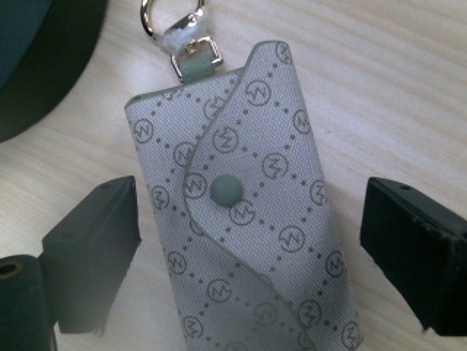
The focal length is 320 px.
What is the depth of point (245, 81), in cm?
10.0
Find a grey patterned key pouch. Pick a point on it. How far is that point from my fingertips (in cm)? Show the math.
Where the fingertips would meet: at (246, 199), depth ≈ 11.2 cm
Grey patterned key pouch: at (222, 132), depth ≈ 10.1 cm
Ahead = object depth - fingertip depth = 10.1 - 11.2 = -1.1 cm
Right of the fingertips ≈ -0.8 cm
Down from the fingertips ≈ -2.2 cm
Distance = √(ahead² + right² + down²) = √((-1.1)² + (-0.8)² + (-2.2)²) = 2.6 cm
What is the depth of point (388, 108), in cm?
12.0
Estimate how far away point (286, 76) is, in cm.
10.3
